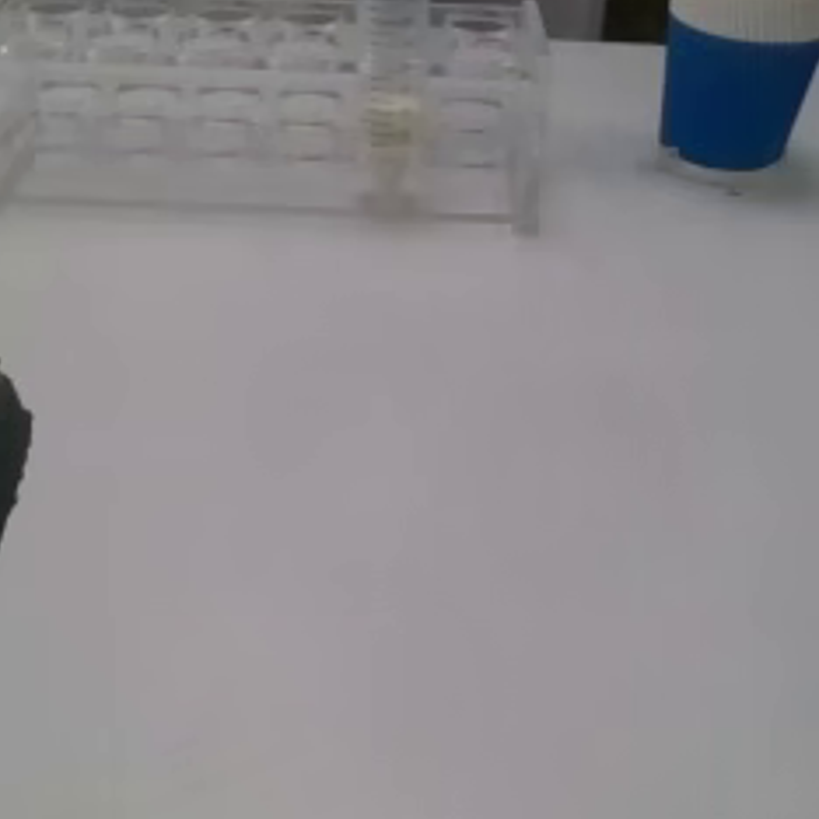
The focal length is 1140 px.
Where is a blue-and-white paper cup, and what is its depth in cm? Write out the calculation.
Position in the image: (747, 29)
Edges: (671, 34), (806, 83)
Size in pixels = √((806 − 671)² + (83 − 34)²) = 144 px
True size ≈ 6.3 cm
Depth = focal length × true size / size in pixels = 1140 × 6.3 / 144 = 49.9 cm
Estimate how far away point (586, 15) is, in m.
1.219
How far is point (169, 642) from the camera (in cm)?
30.3
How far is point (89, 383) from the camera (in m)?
0.393
